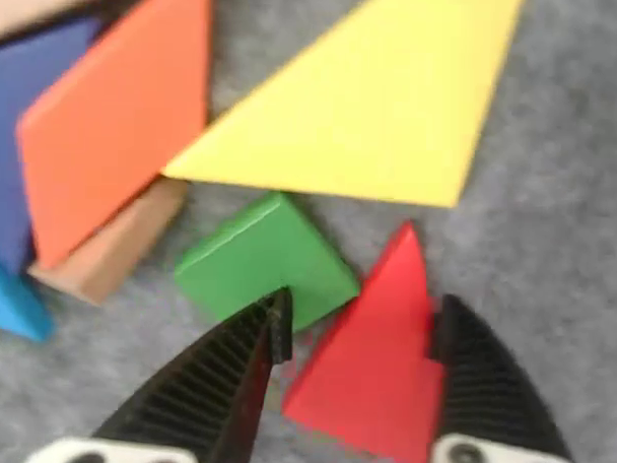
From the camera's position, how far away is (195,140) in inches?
4.36

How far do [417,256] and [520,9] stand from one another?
65 mm

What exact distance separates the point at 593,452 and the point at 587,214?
0.345ft

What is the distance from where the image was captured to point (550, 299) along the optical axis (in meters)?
0.145

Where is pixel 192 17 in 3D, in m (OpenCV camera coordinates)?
(-0.024, -0.045, 0.096)

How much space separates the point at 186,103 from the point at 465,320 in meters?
0.084

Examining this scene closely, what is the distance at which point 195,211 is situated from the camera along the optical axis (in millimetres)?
128

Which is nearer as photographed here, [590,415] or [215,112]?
[215,112]

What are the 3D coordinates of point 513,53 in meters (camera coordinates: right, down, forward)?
(0.050, -0.043, 0.112)

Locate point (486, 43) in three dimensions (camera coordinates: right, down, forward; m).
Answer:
(0.041, -0.043, 0.106)

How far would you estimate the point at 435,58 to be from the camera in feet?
0.347

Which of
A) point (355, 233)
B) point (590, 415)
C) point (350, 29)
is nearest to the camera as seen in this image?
point (350, 29)

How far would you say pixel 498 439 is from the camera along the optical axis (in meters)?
0.081

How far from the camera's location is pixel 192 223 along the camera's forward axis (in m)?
0.129

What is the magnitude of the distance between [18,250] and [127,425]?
0.212 feet

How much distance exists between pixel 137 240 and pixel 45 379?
67 millimetres

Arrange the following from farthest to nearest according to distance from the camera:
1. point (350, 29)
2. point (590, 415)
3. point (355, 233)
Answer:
point (590, 415) > point (355, 233) > point (350, 29)

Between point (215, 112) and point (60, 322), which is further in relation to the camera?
point (60, 322)

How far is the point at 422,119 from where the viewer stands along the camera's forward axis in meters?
0.112

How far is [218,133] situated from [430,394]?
104 mm

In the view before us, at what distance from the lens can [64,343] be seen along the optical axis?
14.2 cm

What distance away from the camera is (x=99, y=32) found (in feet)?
0.333
